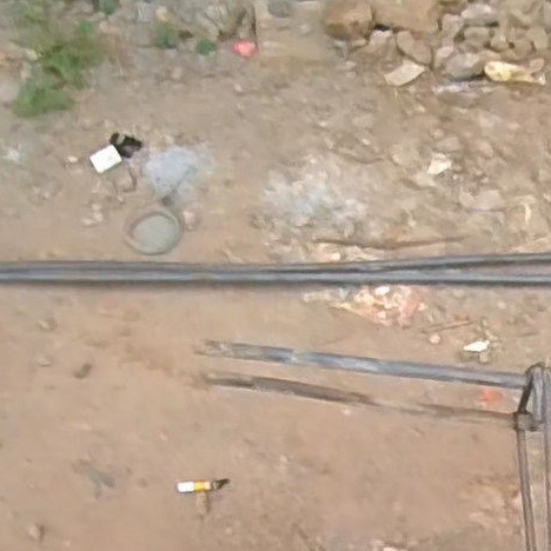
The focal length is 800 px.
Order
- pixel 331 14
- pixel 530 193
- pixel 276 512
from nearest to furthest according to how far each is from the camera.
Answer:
pixel 276 512, pixel 530 193, pixel 331 14

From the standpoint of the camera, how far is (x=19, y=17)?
3.434ft

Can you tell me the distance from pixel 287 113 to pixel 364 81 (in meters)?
0.11

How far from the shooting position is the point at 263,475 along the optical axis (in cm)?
69.6

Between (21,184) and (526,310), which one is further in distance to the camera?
(21,184)

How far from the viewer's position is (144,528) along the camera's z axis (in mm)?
684

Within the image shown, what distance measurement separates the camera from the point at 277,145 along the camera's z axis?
2.877 feet

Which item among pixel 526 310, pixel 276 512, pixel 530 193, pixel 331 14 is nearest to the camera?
pixel 276 512

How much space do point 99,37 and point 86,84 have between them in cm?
7.7

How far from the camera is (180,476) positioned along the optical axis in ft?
2.31

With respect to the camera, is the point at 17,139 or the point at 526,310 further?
the point at 17,139

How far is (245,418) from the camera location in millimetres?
726

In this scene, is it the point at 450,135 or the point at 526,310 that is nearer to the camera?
the point at 526,310

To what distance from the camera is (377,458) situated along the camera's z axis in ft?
2.32

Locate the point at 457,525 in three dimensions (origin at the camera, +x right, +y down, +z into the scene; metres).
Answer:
(0.153, 0.211, 0.667)

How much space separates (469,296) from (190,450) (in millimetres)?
311

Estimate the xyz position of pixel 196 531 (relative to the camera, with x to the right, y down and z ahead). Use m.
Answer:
(-0.068, 0.219, 0.680)

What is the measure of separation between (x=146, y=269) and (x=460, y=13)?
53.2cm

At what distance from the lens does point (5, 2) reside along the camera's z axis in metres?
1.07

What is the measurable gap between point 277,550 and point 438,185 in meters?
0.42

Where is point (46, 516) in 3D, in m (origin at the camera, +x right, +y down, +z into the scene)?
(-0.196, 0.206, 0.685)

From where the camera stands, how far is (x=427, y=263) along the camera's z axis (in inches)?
31.85

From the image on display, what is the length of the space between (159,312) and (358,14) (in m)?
0.48
